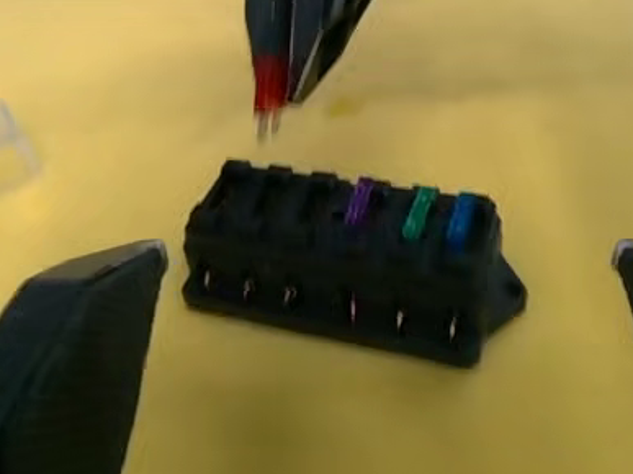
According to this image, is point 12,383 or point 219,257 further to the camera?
point 219,257

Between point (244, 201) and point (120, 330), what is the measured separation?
0.118 metres

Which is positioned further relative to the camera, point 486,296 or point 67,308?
point 486,296

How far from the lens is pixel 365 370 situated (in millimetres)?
186

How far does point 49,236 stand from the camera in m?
0.238

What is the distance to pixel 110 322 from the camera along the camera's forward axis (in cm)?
7.8

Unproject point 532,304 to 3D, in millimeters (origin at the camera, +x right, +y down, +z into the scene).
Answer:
(66, 21, 196)

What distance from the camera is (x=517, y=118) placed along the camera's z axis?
0.259 m

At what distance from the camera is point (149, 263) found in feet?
0.311

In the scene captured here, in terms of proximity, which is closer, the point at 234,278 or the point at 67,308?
the point at 67,308

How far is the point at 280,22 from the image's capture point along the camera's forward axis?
144 mm

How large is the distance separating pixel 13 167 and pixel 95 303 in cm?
21.7

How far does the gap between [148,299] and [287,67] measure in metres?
0.072

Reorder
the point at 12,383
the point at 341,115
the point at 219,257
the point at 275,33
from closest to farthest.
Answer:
the point at 12,383, the point at 275,33, the point at 219,257, the point at 341,115

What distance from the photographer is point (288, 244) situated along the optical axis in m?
0.185

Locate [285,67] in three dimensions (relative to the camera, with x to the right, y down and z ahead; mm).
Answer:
(-7, -39, 145)

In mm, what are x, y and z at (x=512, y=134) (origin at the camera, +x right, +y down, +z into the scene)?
(78, -41, 252)

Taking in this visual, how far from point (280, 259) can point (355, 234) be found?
0.023m

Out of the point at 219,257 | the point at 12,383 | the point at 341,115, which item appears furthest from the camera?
the point at 341,115

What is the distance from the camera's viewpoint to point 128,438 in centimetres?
8.8

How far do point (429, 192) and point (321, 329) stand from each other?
5.1cm

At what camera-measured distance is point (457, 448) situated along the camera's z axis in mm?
165

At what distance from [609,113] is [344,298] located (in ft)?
0.488
